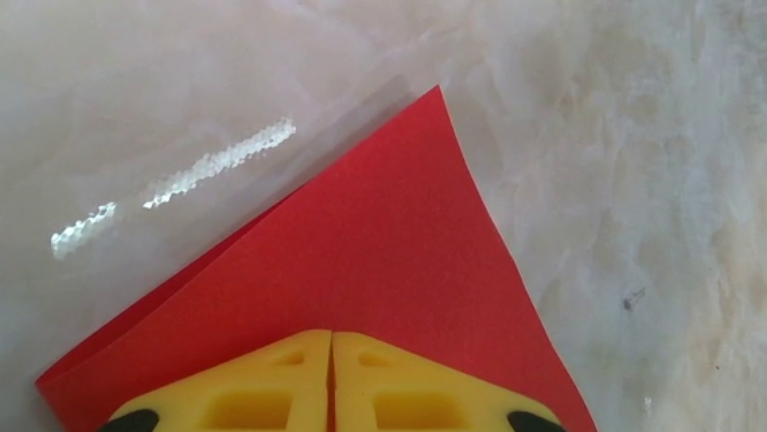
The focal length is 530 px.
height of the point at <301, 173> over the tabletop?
Its height is 0.0 centimeters.
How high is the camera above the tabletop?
It's 8.6 centimeters up.
